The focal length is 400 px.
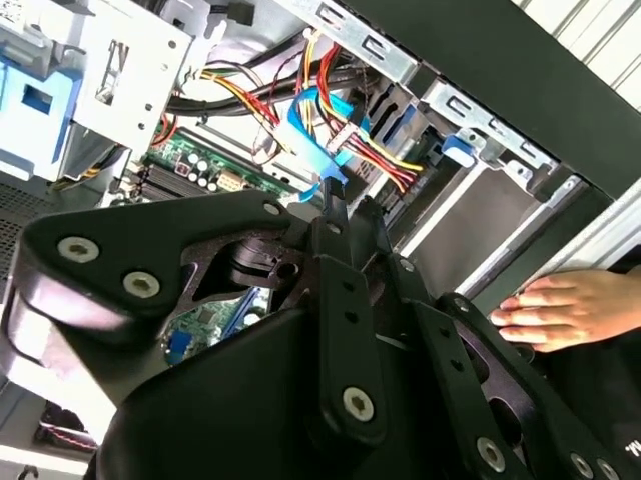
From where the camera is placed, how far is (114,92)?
17.4cm

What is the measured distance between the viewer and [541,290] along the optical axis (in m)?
0.452

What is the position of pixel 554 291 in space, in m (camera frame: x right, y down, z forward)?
(0.267, 0.061, 0.446)

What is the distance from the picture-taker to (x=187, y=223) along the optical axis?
0.089 m

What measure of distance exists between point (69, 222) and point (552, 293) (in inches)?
19.28

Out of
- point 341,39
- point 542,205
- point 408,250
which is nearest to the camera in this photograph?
point 341,39

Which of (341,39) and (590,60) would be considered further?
(590,60)

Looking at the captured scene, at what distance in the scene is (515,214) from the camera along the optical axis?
25.1 centimetres

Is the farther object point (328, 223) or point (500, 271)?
point (500, 271)

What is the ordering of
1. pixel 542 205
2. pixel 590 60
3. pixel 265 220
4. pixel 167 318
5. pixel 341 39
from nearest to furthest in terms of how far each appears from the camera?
1. pixel 167 318
2. pixel 265 220
3. pixel 341 39
4. pixel 542 205
5. pixel 590 60

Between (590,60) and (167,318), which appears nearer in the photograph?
(167,318)

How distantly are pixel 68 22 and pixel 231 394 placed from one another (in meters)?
0.165

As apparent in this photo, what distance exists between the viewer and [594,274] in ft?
1.475

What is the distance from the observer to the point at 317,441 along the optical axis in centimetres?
6.2

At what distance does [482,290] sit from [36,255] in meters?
0.227

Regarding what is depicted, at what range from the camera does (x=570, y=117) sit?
181mm

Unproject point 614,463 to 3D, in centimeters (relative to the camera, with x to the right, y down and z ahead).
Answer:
(6.3, 4.8, 8.4)

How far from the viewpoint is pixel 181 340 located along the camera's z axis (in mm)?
461

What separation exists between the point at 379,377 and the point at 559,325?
0.461m

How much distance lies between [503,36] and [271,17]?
0.200m

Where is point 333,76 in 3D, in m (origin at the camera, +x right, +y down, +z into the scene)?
(0.009, -0.106, 0.258)

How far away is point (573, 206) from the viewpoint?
208mm

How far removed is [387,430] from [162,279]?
0.047 metres
